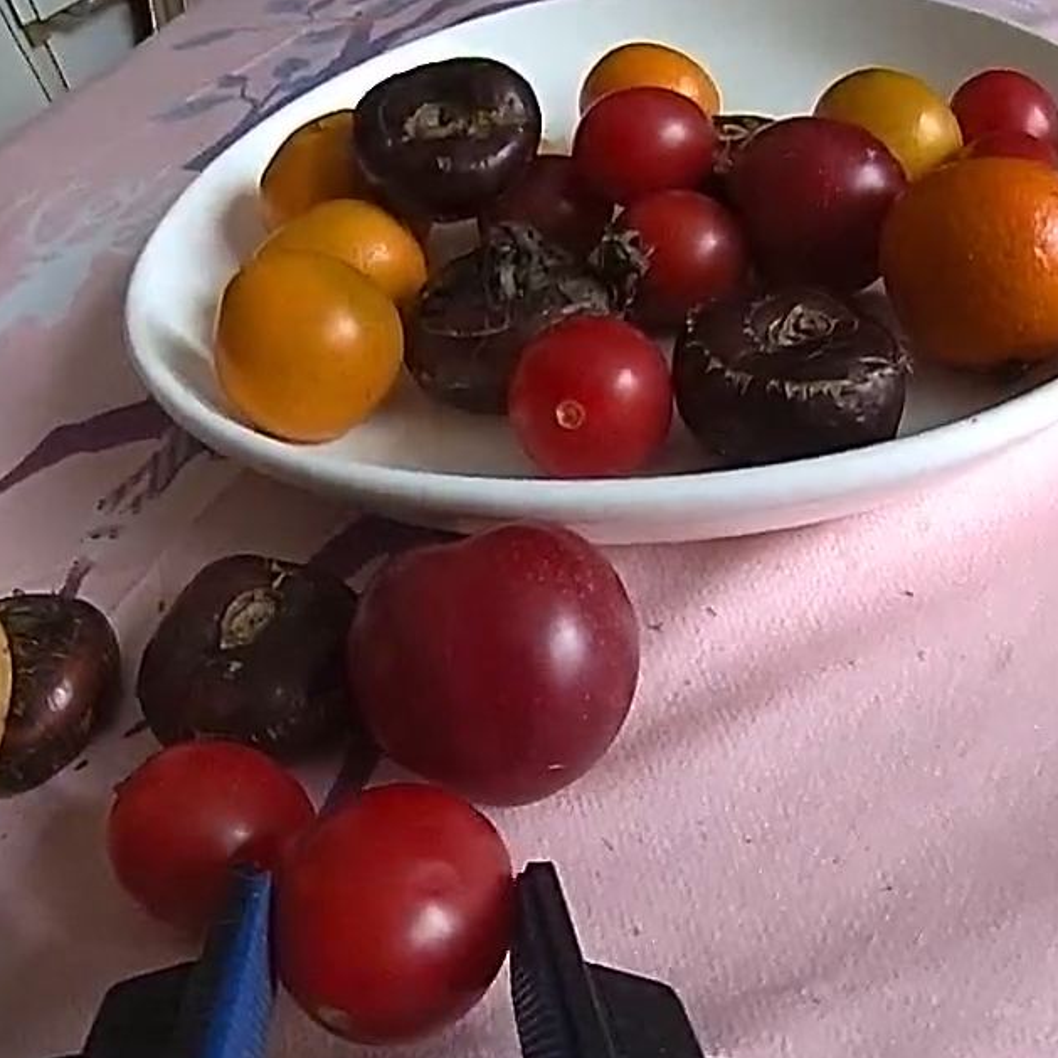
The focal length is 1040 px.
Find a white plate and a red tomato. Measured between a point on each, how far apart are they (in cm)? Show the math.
White plate: at (776, 44), depth ≈ 27.3 cm
Red tomato: at (392, 902), depth ≈ 11.2 cm
Offset in the image plane ≈ 24.7 cm
Depth offset = 27.3 − 11.2 = 16.1 cm
Straight-line distance = √(offset in the image plane² + depth offset²) = √(24.7² + 16.1²) = 29.5 cm
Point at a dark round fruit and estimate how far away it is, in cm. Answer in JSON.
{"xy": [794, 370], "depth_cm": 15.6}
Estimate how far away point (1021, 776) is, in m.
0.13
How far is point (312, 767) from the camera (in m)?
0.16
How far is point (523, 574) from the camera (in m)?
0.14
